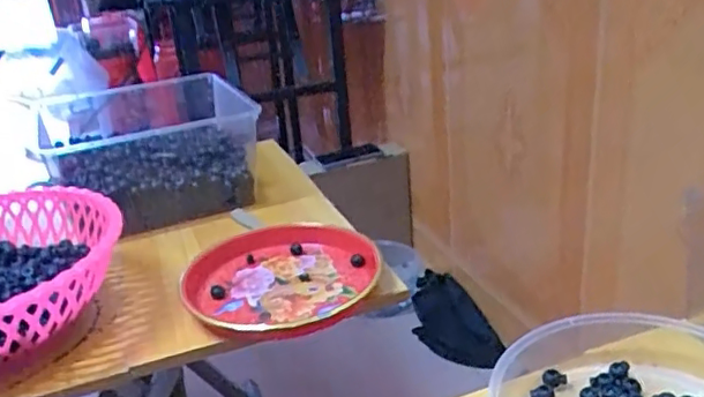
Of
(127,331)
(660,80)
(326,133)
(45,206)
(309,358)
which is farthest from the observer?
(326,133)

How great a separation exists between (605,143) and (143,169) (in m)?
0.680

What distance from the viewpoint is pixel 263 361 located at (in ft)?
4.086

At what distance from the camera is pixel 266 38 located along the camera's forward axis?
2.160 m

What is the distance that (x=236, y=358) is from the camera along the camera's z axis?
1232 mm

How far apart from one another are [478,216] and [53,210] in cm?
93.9

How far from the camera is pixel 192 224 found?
887 millimetres

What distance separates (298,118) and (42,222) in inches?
60.96

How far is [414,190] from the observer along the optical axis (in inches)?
65.57

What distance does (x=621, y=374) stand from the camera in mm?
535

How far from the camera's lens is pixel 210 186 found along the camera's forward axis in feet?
2.955

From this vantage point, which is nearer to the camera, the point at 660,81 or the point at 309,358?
the point at 660,81

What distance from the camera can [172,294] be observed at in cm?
72.0

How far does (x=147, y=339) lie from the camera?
65.2 centimetres

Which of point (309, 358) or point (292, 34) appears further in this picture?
point (292, 34)

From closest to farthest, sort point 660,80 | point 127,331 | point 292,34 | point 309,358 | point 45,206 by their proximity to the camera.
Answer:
1. point 127,331
2. point 45,206
3. point 660,80
4. point 309,358
5. point 292,34

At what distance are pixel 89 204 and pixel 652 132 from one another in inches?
29.60

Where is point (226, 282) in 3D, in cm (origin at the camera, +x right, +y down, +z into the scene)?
(-14.3, 9.6, 73.2)

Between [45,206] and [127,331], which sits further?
[45,206]

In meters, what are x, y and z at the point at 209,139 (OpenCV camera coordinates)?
(-0.219, -0.091, 0.983)

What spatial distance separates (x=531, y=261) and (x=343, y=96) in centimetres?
65.4

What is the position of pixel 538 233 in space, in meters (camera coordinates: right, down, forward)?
(0.407, 0.077, 1.399)

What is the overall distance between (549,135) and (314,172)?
0.605 meters
